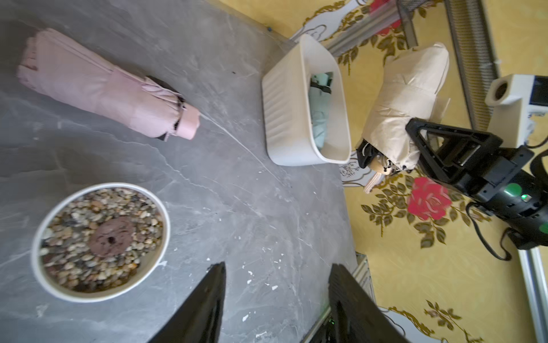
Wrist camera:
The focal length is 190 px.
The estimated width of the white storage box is 8 inches.
